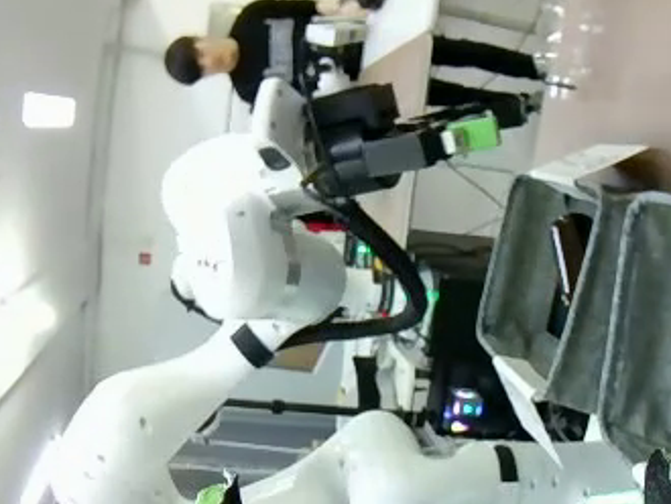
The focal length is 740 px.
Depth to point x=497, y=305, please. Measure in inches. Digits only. 36.8
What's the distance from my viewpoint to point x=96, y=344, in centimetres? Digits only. 603.2
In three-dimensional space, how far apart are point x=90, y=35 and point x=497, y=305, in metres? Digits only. 4.948
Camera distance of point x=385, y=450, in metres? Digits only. 0.881
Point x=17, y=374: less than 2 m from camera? No.
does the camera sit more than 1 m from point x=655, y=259 No.
